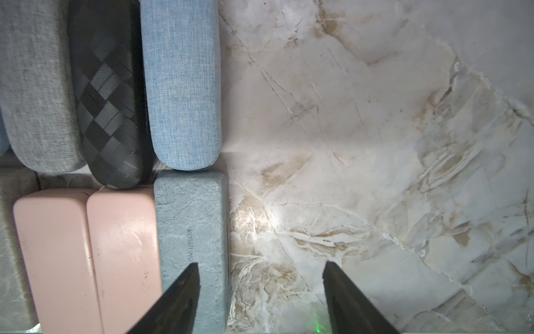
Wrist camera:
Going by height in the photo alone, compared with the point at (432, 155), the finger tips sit lower.
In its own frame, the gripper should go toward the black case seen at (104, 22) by 0.125 m left and 0.116 m up.
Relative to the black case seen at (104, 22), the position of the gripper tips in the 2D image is lower.
